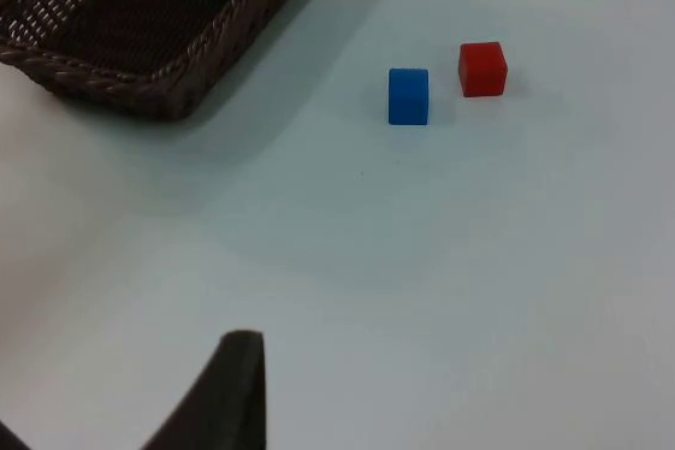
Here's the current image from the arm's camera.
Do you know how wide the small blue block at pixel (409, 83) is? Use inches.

That'd be about 1.1in.

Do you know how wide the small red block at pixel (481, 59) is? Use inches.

That'd be about 1.4in.

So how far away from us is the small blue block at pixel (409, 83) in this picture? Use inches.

I'd estimate 20.7in.

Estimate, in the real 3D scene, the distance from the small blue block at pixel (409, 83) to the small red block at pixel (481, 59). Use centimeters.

6.0cm

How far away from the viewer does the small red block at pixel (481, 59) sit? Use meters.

About 0.538m.

